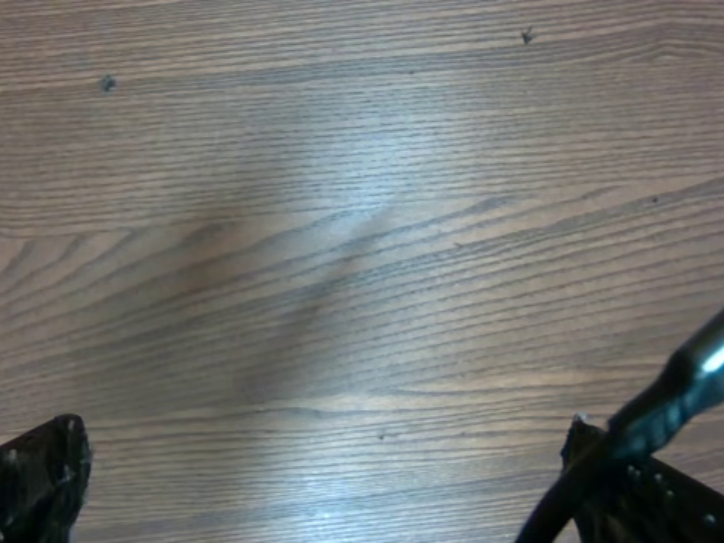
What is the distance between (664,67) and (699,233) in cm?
11.3

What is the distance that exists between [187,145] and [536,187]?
8.85 inches

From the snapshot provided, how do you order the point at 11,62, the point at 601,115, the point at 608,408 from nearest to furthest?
the point at 11,62 → the point at 601,115 → the point at 608,408

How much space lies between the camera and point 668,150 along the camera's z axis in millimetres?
337

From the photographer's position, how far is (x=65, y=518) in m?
0.084

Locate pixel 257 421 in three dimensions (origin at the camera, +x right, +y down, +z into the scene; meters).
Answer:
(-0.069, 0.099, 0.319)

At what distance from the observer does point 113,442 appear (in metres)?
0.308

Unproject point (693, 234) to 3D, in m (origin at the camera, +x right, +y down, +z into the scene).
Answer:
(0.225, -0.025, 0.345)

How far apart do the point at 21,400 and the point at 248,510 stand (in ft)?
0.534

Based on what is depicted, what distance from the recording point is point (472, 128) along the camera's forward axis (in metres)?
0.319

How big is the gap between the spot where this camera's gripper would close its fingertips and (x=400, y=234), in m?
0.234

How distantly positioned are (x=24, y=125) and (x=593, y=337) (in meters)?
0.390

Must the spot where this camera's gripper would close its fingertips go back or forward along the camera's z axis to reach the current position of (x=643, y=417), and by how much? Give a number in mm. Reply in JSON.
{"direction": "back", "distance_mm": 18}

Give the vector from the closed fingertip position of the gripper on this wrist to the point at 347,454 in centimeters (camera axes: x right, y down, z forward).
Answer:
(-0.3, 8.9, 23.4)

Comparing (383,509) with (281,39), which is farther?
(383,509)

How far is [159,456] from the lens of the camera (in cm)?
31.3

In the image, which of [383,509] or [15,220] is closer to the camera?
[15,220]

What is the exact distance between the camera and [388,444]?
13.07 inches

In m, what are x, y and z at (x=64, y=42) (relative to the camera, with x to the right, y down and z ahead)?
(-0.179, -0.137, 0.282)

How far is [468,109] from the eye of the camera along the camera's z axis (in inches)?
12.49

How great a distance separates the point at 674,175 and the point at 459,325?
0.177 m

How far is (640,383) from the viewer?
35.1cm

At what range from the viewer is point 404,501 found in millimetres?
338

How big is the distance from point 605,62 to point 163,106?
283 mm

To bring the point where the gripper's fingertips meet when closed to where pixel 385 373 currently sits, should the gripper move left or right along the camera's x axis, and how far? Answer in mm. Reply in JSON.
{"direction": "right", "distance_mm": 22}

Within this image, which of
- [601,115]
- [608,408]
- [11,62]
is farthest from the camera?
[608,408]
